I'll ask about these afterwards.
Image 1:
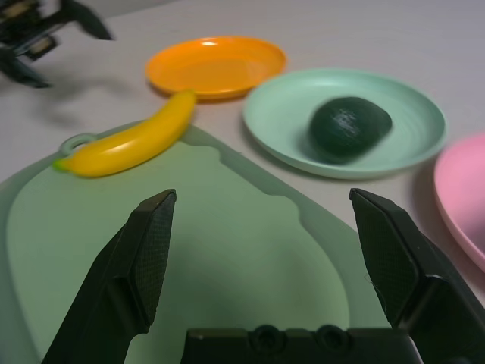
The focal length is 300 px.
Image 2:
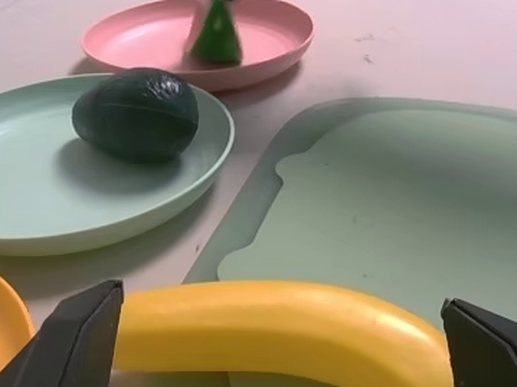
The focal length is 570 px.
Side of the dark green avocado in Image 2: left.
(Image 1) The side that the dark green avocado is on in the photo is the right.
